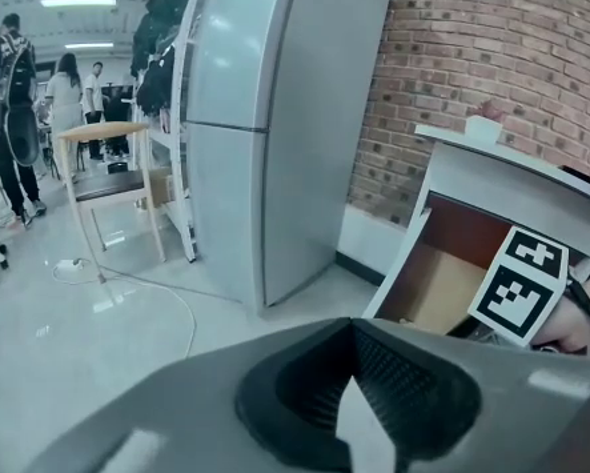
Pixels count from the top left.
[request] What is the depth value of the drawer near (445,276)?
[reply] About 12.7 inches.
[request] Going by depth from the camera, is pixel (236,329) the nearer one relative to the grey cabinet near (271,104)? Reply YES or NO.
[reply] NO.
[request] Pixel (227,204) or pixel (346,271): which one is nearer the camera?
[reply] Pixel (227,204).
